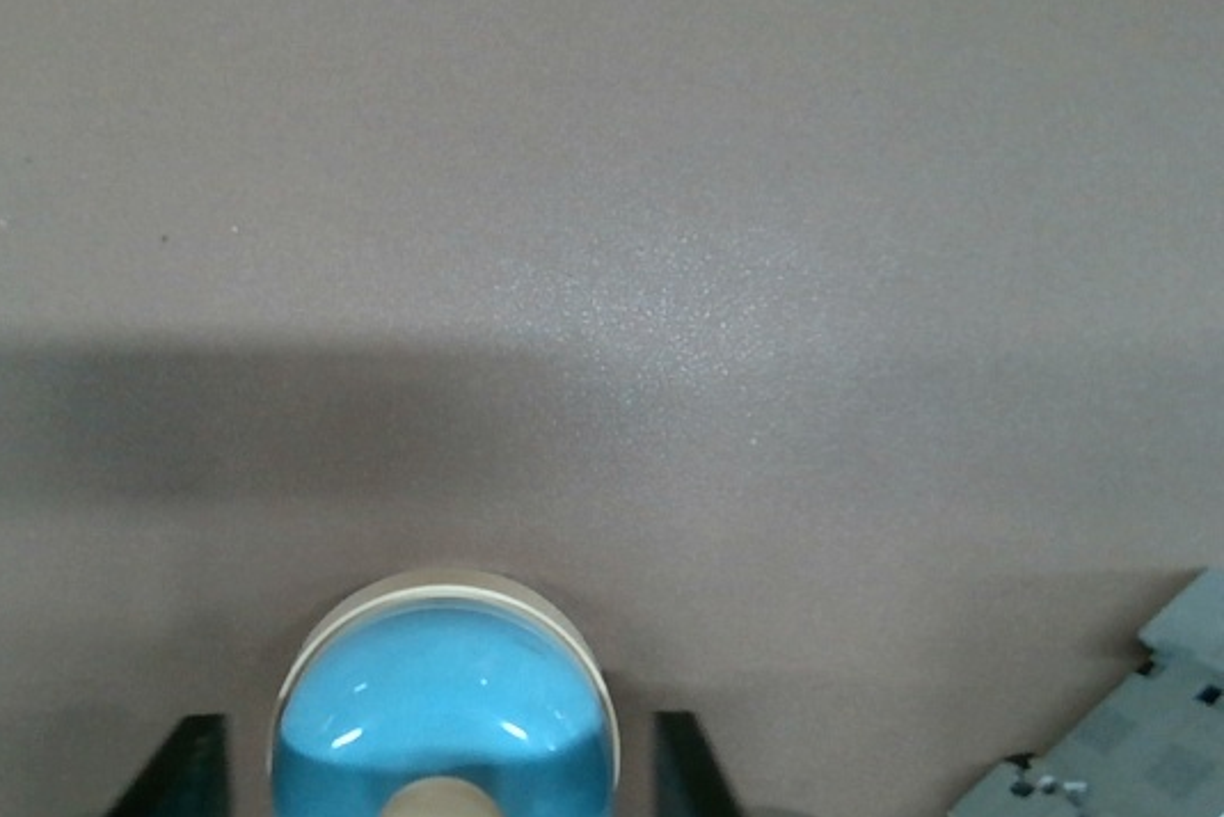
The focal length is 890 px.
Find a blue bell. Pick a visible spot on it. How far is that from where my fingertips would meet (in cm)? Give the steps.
Where the fingertips would meet: pixel (439, 742), depth ≈ 16.4 cm
Blue bell: pixel (442, 788), depth ≈ 12.7 cm
Ahead = object depth - fingertip depth = 12.7 - 16.4 = -3.7 cm
Right of the fingertips ≈ 0.3 cm
Down from the fingertips ≈ -0.7 cm
Total distance = sqrt(ahead^2 + right^2 + down^2) = sqrt((-3.7)^2 + 0.3^2 + (-0.7)^2) = 3.8 cm
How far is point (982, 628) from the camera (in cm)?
16.9
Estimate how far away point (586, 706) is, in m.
0.140
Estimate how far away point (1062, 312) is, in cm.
16.7
